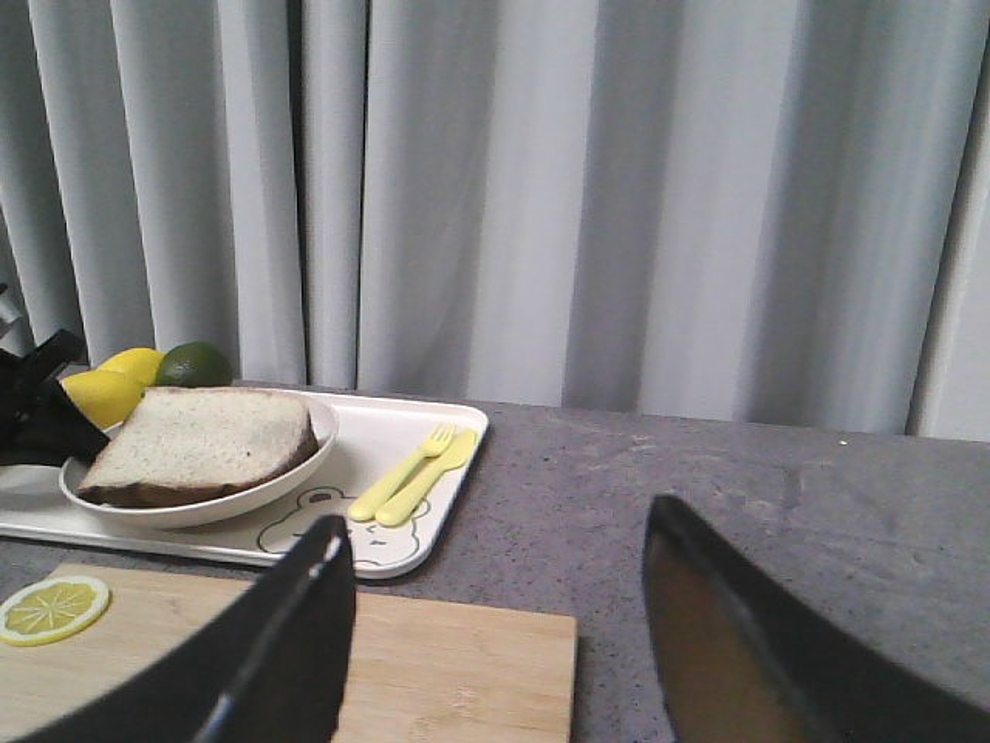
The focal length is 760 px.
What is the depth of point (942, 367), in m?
0.69
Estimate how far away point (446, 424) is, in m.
0.71
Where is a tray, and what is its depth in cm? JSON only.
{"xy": [382, 429], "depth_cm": 70.8}
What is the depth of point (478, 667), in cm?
40.3
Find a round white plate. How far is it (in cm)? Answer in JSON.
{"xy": [235, 503], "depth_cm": 52.3}
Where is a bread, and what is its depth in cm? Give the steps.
Location: (201, 445)
Edge pixels: (107, 447), (317, 447)
Apparent size = 317 - 107 = 210 px
Real size ≈ 15.1 cm
Depth = focal length × real size / apparent size = 760 × 15.1 / 210 = 54.6 cm
